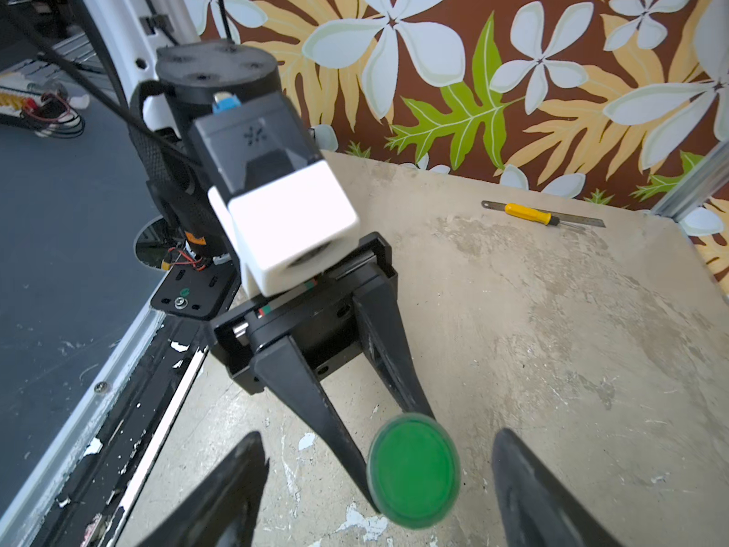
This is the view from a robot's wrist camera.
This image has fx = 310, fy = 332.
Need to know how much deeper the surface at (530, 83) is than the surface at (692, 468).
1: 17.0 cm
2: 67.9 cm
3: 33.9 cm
1
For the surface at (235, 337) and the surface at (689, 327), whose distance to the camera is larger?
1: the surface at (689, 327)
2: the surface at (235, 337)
1
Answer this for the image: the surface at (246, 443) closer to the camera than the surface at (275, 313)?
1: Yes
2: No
1
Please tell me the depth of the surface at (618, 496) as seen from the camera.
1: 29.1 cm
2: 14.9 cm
1
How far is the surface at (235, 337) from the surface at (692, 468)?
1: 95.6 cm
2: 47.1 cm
2
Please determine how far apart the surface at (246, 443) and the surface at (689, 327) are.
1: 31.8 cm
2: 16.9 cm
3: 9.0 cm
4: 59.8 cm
4
